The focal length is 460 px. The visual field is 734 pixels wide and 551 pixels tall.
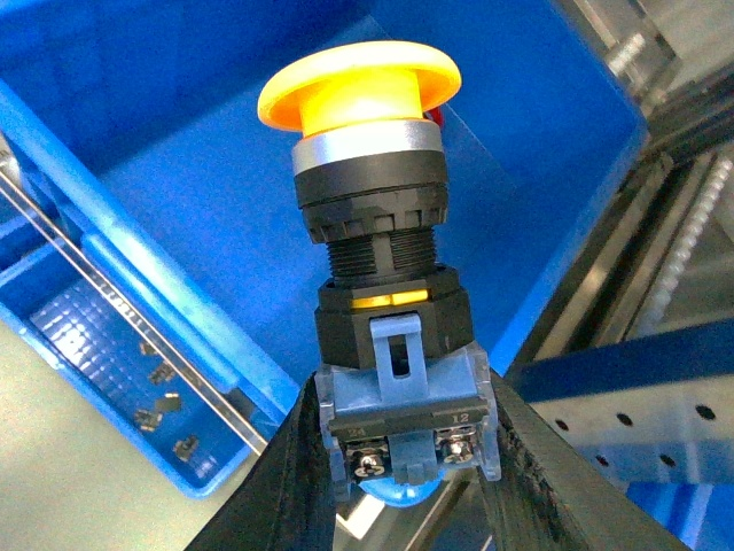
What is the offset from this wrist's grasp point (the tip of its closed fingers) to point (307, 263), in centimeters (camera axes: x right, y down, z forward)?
(-6.4, -3.9, 33.2)

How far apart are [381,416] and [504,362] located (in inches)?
8.95

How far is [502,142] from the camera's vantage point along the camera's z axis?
549 mm

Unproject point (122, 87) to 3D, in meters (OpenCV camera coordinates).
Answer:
(-0.175, -0.138, 0.323)

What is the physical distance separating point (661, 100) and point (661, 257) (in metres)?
0.307

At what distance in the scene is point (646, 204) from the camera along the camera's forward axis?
0.773 metres

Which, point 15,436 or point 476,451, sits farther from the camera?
point 15,436

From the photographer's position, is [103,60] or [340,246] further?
[103,60]

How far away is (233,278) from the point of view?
39.6 cm

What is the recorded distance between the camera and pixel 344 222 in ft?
0.258

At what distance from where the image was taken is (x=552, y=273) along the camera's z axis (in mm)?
335

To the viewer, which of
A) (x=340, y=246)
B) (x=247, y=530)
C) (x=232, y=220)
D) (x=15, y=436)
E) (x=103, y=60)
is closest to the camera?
(x=247, y=530)

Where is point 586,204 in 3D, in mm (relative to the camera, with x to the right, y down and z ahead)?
(184, -64, 381)

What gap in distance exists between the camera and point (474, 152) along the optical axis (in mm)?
559

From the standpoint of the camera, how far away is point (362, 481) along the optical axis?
84 mm

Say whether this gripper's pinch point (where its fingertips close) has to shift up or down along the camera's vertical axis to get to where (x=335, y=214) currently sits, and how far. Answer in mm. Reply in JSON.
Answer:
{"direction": "up", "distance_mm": 34}

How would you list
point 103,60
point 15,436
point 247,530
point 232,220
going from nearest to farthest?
point 247,530 < point 103,60 < point 232,220 < point 15,436

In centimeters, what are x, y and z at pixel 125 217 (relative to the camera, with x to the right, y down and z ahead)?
(-11.5, -3.0, 21.5)

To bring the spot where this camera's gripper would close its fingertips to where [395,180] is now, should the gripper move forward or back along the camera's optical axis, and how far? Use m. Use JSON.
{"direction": "back", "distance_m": 0.024}

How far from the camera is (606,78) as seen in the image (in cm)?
44.5

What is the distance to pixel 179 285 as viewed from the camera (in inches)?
8.51

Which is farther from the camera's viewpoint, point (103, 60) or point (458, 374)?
point (103, 60)

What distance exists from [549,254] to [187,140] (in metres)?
0.326

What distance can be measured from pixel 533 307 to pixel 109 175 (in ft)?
1.136

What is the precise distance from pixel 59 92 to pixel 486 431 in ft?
1.058

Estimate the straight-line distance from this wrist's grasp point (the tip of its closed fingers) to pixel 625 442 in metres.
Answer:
0.287

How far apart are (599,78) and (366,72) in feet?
1.536
